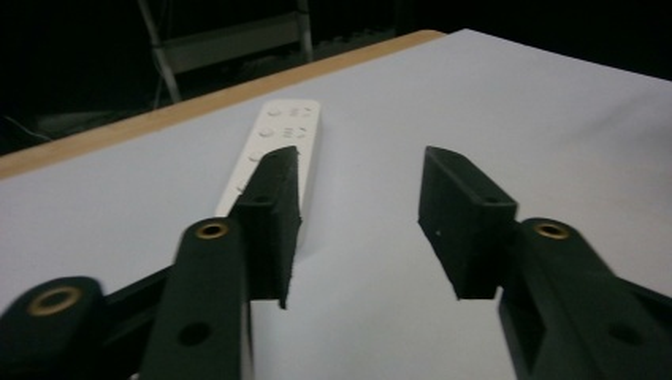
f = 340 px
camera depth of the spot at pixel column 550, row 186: 12.6 in
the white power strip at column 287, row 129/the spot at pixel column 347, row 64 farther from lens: The spot at pixel column 347, row 64
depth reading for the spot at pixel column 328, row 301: 9.3 in
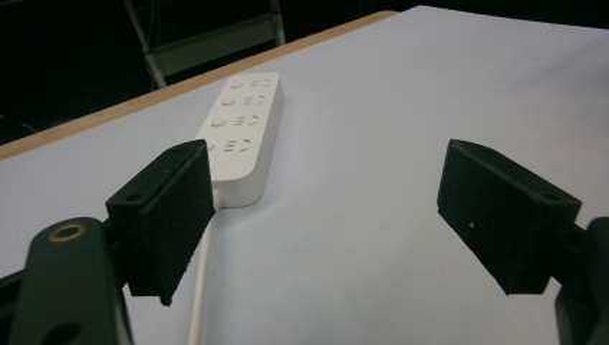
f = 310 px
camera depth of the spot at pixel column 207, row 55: 71.9 in
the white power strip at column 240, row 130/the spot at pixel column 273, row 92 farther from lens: The spot at pixel column 273, row 92
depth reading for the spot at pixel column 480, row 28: 20.6 in
